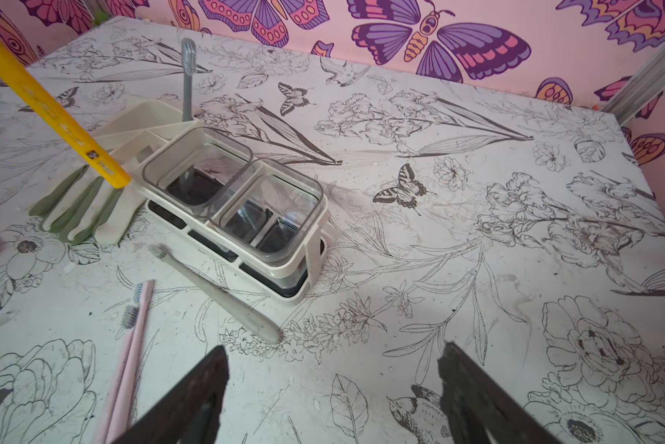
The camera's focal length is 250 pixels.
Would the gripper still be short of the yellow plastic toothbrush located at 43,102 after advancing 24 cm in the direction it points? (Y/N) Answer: N
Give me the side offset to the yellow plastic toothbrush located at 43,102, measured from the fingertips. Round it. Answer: left 19 cm
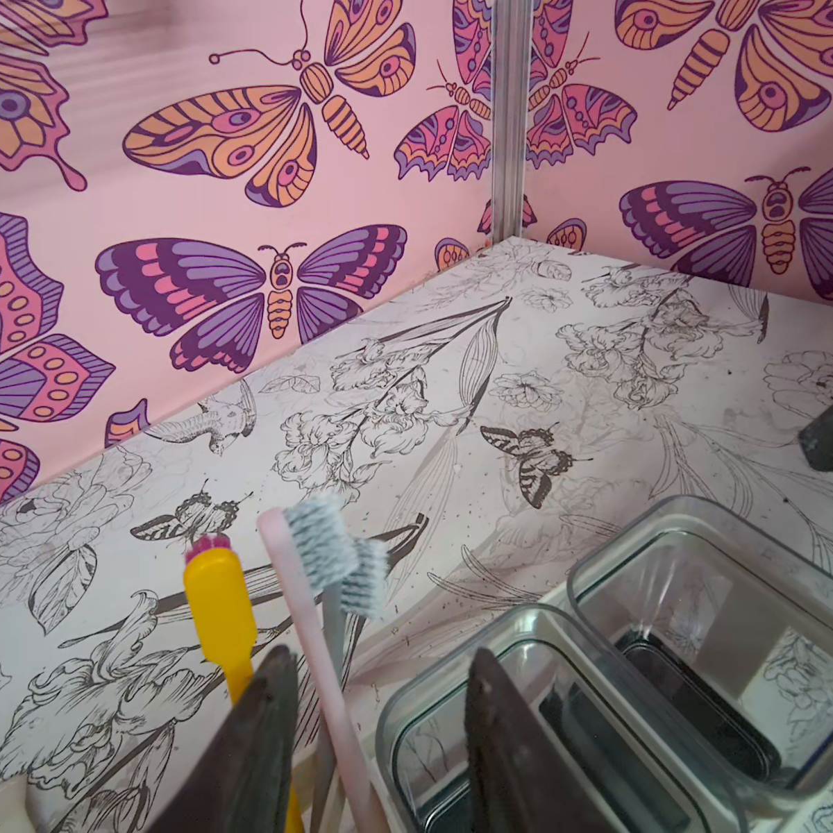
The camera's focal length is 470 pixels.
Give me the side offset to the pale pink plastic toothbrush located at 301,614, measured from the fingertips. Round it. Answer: left 2 cm
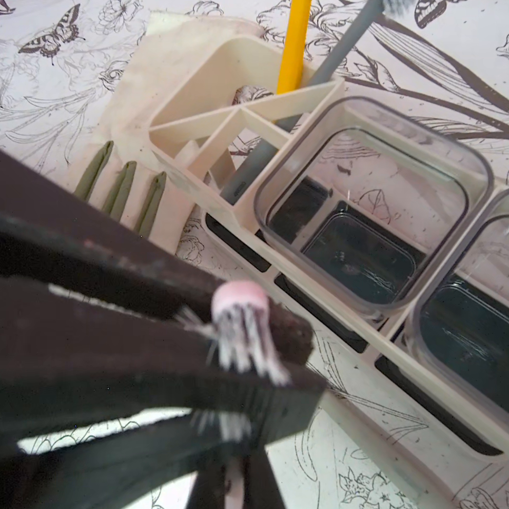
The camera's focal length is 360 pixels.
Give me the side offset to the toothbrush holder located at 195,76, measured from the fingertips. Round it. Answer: left 2 cm
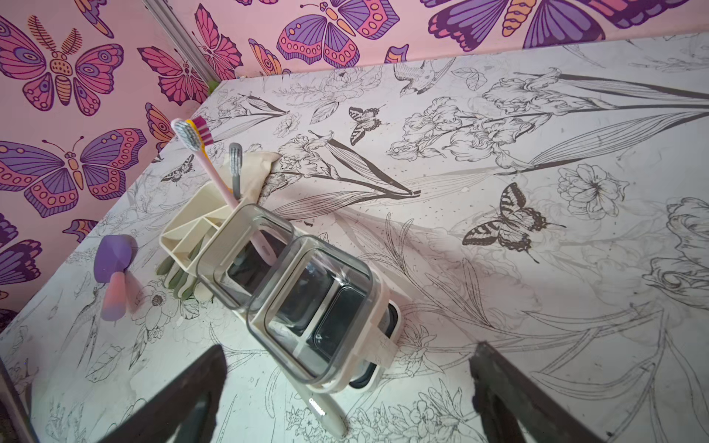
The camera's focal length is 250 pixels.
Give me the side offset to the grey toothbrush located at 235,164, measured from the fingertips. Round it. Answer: left 10 cm
